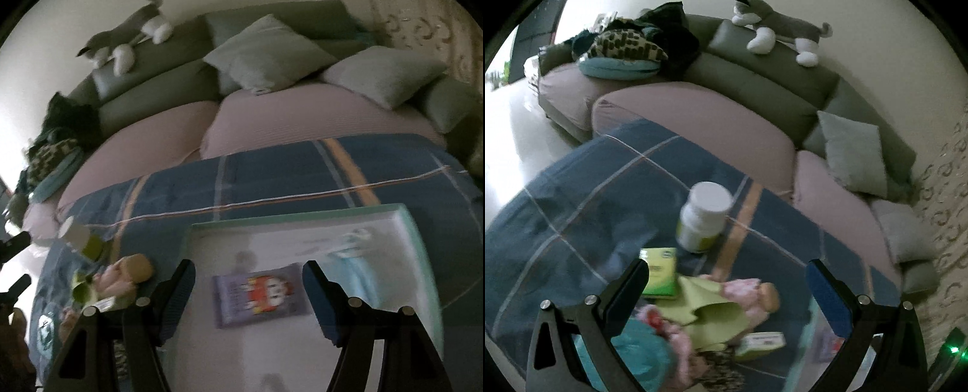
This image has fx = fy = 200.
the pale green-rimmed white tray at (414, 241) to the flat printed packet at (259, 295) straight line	20.0 centimeters.
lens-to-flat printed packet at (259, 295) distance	18.7 centimeters.
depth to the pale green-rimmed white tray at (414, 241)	16.7 centimeters.
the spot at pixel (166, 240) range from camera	28.8 centimeters.
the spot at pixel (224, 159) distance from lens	40.6 centimeters.
